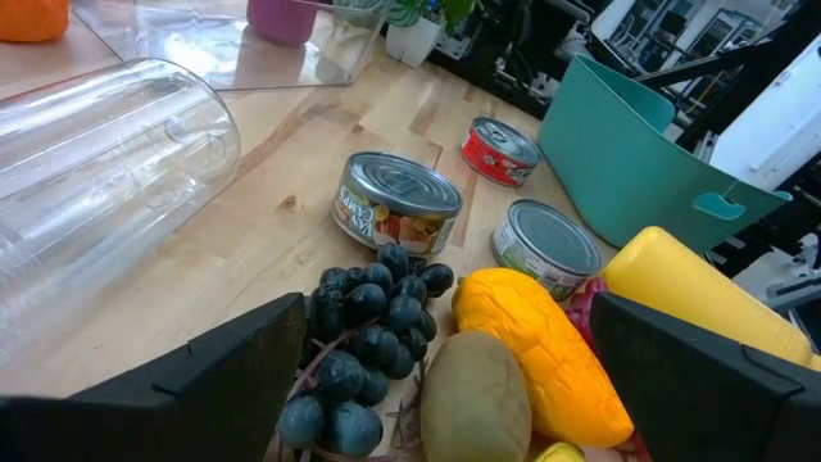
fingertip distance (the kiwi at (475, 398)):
8.2 cm.
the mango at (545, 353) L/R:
Right.
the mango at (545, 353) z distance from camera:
21.0 cm.
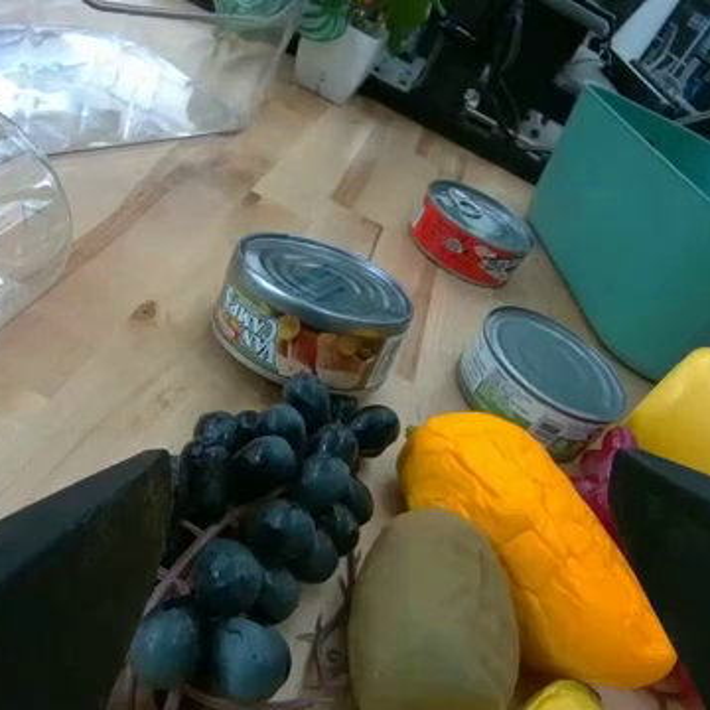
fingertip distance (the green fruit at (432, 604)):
8.3 cm.
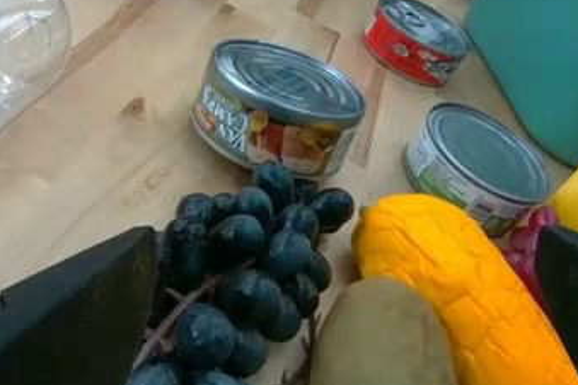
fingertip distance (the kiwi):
8.2 cm.
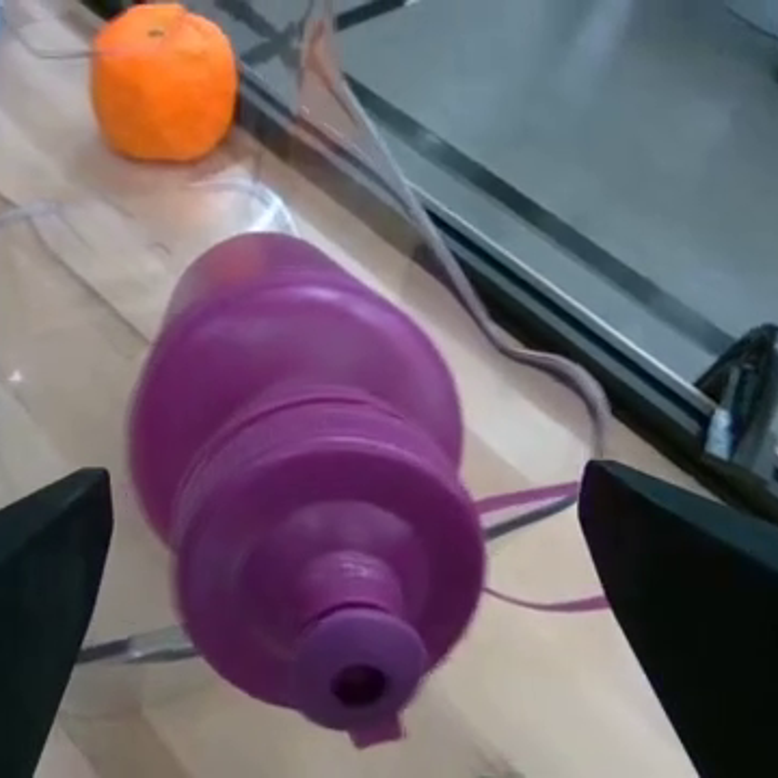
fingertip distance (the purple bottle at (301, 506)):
1.4 cm.
